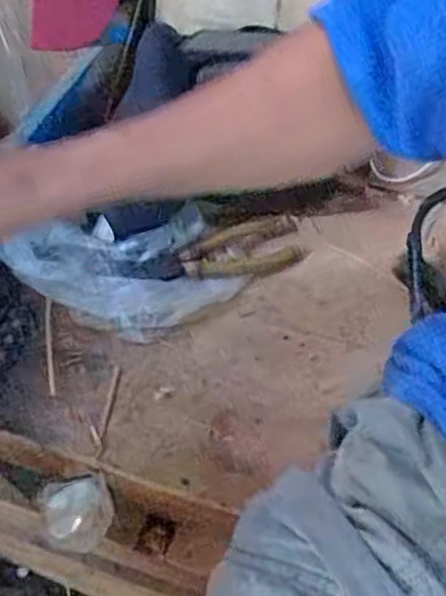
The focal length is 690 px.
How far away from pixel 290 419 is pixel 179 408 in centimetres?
8.8

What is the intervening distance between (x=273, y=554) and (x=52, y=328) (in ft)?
0.936

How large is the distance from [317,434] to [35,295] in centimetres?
25.6

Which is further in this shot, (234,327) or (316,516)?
(234,327)

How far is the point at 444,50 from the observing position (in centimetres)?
32.7

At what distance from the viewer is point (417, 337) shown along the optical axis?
44.5 centimetres

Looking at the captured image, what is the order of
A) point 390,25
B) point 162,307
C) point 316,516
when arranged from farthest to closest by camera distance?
point 162,307
point 316,516
point 390,25

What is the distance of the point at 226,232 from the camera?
2.094 feet

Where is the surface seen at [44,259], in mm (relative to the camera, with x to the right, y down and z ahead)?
(-150, -32, 584)

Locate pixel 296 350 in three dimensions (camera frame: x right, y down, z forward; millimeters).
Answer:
(62, 44, 581)

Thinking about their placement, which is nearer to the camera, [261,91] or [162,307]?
[261,91]

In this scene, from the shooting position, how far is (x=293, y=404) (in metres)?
0.548

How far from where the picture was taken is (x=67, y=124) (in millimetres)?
669

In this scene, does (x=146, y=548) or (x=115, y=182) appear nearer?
(x=115, y=182)

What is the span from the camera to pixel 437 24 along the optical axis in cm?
32.2

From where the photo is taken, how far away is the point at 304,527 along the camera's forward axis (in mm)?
377

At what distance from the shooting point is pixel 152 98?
657 mm

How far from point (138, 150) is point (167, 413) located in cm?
23.5

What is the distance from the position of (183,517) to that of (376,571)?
0.681 feet

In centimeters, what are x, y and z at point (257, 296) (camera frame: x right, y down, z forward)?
(3.1, -0.2, 61.6)

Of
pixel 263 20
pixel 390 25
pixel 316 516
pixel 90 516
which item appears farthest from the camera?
pixel 263 20

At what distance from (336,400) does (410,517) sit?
0.625ft

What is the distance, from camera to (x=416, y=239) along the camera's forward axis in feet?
1.998
